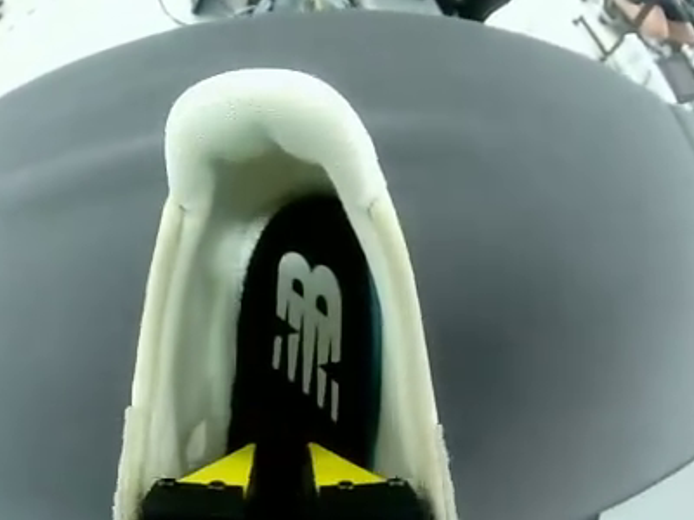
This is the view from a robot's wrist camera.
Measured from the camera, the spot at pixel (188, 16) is 758 mm away.
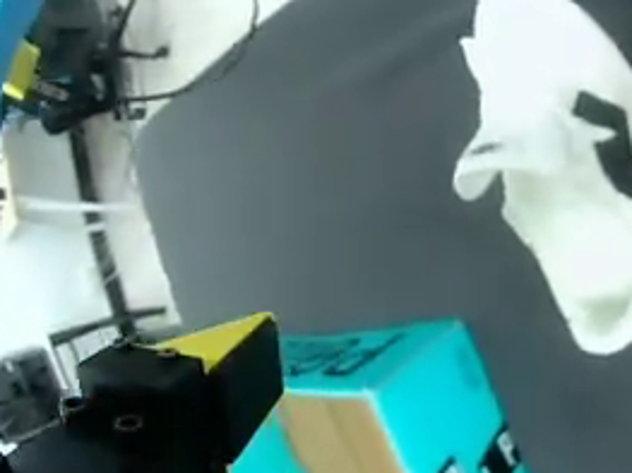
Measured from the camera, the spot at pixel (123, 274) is 3042 mm away.
